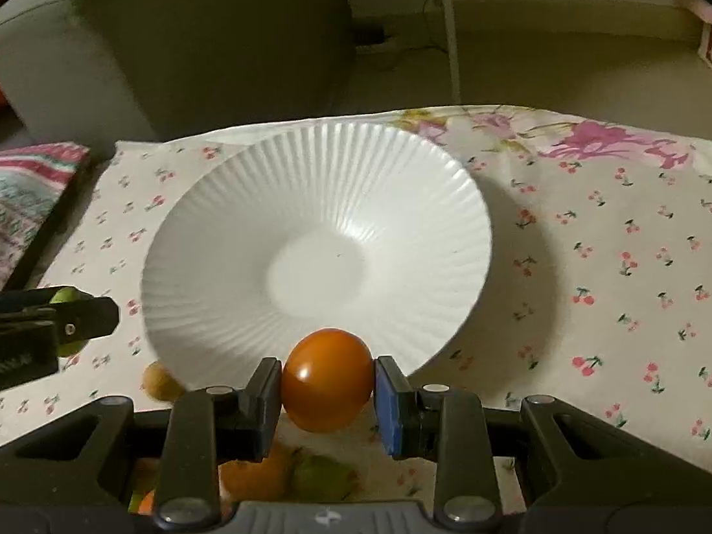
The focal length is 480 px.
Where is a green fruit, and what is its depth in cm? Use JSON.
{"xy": [321, 479], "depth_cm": 21.4}
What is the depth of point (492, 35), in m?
1.11
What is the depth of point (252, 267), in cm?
31.9
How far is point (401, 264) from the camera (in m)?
0.29
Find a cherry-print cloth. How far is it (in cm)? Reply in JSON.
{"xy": [680, 303], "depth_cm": 24.0}
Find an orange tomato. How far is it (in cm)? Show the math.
Location: (328, 373)
Edges: (327, 328), (327, 431)
Size in the image = 431 - 328 = 103 px
True size ≈ 3.1 cm
Depth = focal length × true size / size in the image = 480 × 3.1 / 103 = 14.4 cm
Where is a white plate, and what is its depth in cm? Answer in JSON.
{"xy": [360, 230], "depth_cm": 32.0}
